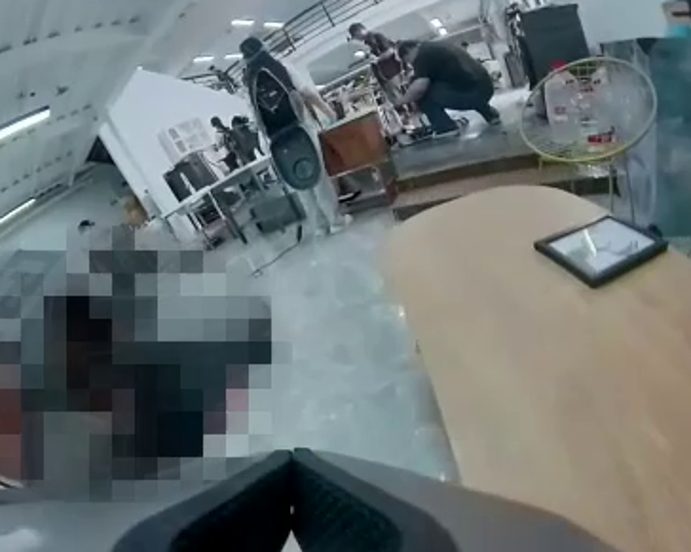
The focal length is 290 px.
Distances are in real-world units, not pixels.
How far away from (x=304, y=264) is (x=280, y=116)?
3.499ft

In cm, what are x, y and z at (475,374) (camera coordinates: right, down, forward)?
(17.2, 12.4, 35.4)

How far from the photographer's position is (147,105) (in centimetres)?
379.9

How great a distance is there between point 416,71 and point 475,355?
2.820m

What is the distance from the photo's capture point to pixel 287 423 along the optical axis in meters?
0.910

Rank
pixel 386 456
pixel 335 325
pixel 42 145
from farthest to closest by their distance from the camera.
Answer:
1. pixel 42 145
2. pixel 335 325
3. pixel 386 456

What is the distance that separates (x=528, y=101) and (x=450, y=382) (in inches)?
161.79

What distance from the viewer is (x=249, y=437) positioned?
901mm

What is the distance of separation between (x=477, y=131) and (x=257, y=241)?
245.5 cm

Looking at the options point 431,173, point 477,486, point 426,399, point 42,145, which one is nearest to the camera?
point 477,486

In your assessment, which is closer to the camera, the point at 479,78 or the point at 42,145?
the point at 479,78

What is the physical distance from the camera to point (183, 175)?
358.2 cm

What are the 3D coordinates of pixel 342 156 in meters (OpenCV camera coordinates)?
(-0.004, -0.953, 2.241)

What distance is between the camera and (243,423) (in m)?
0.962

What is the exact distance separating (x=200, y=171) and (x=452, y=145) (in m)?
3.364

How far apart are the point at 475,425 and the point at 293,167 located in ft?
6.809

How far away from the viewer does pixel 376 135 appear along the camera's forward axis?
7.369 ft

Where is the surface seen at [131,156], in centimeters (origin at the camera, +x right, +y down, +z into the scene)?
(-304.4, -186.7, 338.4)

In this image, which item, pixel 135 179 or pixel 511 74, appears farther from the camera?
pixel 511 74

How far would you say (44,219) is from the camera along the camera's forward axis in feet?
11.412

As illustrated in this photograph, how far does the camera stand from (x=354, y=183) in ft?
8.520

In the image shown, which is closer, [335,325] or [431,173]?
[335,325]

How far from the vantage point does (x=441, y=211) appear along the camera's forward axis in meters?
0.812
